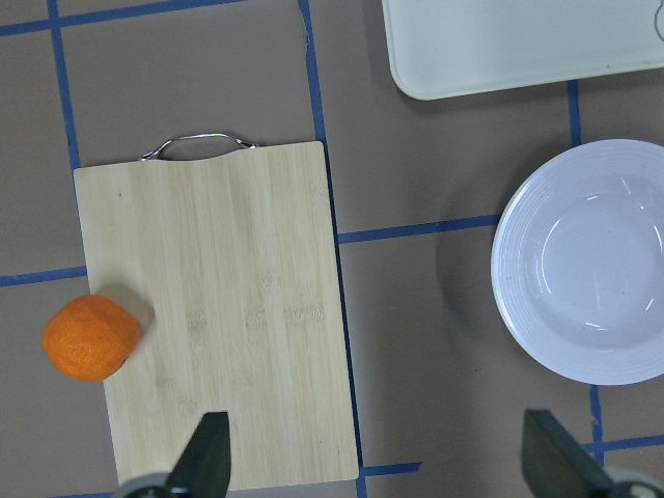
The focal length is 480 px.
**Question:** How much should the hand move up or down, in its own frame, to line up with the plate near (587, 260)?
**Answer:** 0.014 m up

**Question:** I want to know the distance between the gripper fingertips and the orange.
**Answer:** 0.339 m

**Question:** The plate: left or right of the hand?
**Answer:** Right

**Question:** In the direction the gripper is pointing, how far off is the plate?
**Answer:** 0.303 m

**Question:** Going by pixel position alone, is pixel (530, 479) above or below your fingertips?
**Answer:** Below

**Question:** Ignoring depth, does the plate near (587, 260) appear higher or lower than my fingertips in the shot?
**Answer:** Higher

